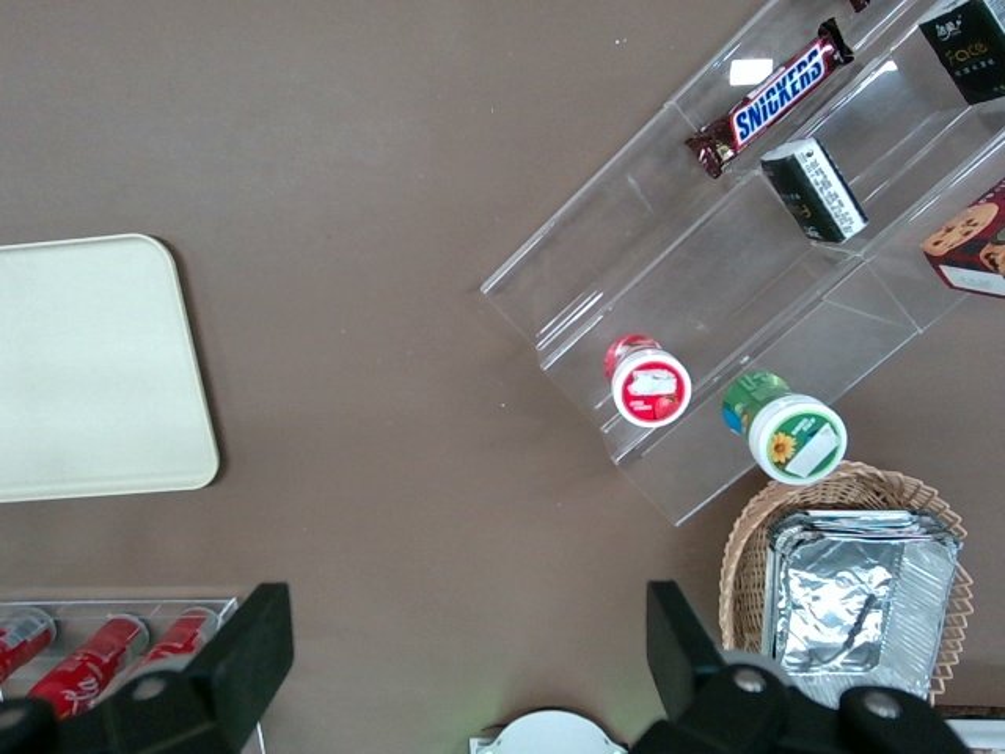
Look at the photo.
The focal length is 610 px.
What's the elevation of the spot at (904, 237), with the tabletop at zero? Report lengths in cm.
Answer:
Approximately 14.6 cm
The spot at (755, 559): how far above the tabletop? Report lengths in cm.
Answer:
Approximately 4.8 cm
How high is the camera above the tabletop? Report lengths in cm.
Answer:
Approximately 58.3 cm
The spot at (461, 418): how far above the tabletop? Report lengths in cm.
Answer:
Approximately 0.0 cm
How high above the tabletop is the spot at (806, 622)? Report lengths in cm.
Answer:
Approximately 7.1 cm
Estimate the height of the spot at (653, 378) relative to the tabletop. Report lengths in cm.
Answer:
Approximately 17.0 cm
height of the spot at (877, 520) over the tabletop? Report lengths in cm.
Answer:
Approximately 6.8 cm
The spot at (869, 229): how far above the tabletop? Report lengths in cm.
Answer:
Approximately 12.3 cm
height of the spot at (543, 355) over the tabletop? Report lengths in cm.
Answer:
Approximately 0.0 cm
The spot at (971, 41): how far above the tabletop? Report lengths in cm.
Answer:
Approximately 12.6 cm
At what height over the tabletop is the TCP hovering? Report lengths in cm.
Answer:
Approximately 44.8 cm
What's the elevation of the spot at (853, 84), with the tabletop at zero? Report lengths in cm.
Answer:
Approximately 1.6 cm
